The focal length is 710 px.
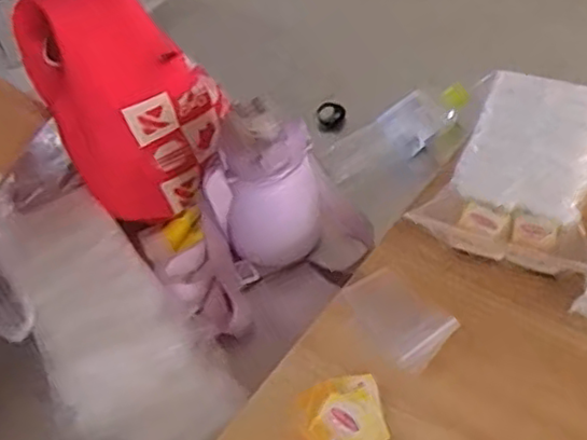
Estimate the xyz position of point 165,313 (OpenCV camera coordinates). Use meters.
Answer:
(-0.128, 0.093, 0.712)

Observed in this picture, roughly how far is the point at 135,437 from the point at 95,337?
0.340ft

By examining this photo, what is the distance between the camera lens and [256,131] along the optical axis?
655 mm

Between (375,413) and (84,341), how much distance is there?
28.1 centimetres

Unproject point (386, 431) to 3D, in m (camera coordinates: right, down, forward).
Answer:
(0.078, 0.177, 0.594)

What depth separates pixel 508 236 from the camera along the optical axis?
68.0 centimetres

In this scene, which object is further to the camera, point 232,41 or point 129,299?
point 232,41

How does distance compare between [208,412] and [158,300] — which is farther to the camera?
[158,300]

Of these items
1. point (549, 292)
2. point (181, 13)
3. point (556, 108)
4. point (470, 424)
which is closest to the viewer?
point (470, 424)

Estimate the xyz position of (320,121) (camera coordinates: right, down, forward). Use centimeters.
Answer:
(3.5, -12.9, 93.3)

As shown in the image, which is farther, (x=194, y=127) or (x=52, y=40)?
(x=194, y=127)

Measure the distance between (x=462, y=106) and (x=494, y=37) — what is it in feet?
4.696

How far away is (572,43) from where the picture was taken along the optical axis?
2137 mm

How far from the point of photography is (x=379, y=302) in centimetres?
67.4

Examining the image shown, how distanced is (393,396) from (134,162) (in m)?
0.366

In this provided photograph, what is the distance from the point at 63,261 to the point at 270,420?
0.280 metres

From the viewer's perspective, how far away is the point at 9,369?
74.1 cm

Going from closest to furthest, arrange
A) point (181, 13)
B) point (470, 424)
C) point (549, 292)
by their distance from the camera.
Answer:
point (470, 424) < point (549, 292) < point (181, 13)

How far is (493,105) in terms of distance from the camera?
0.757 meters

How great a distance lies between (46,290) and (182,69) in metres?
0.264

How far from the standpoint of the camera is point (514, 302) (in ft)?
2.199

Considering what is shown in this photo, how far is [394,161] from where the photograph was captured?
0.856 meters

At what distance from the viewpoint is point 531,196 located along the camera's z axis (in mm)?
656
